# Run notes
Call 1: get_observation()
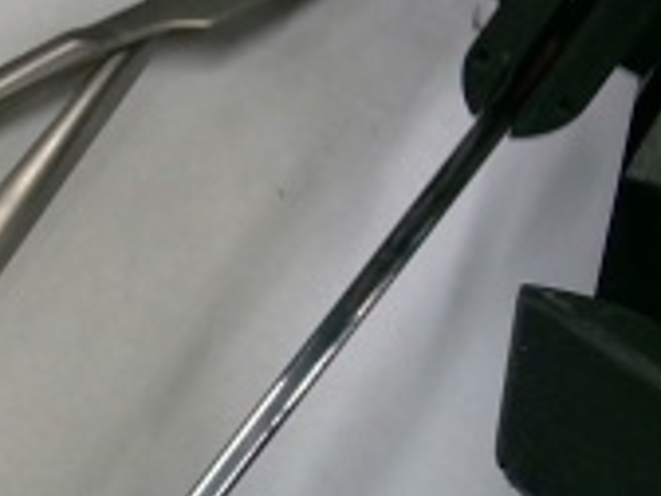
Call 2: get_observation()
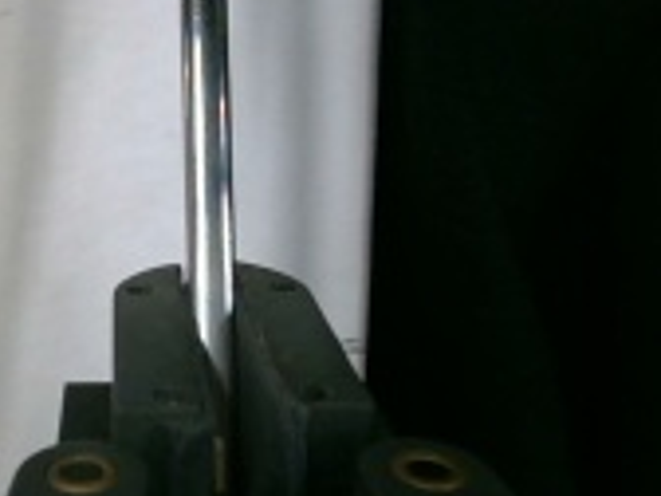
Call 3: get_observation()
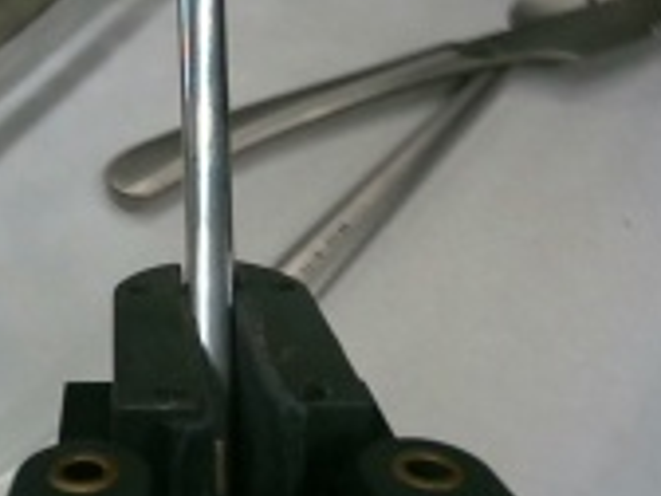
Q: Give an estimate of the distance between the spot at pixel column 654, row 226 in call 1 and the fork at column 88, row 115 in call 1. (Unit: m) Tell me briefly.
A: ~0.21 m
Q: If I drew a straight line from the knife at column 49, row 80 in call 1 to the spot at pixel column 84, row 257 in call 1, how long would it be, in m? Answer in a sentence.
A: That's roughly 0.05 m.
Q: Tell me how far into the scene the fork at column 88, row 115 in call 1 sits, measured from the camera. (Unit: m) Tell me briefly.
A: Roughly 0.21 m from the viewpoint.
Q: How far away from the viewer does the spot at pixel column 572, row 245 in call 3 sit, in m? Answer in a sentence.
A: Its depth is about 0.24 m.
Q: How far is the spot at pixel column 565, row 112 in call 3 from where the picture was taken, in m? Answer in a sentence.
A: I'd estimate 0.27 m.
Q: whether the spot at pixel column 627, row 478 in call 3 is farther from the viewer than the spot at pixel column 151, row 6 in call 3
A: no
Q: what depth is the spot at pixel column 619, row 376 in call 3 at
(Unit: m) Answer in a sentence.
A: It's 0.23 m away.
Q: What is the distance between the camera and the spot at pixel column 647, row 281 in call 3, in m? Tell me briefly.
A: About 0.24 m from the camera.
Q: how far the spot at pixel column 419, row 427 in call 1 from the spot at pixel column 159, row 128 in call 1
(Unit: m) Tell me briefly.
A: Estimated: 0.10 m.
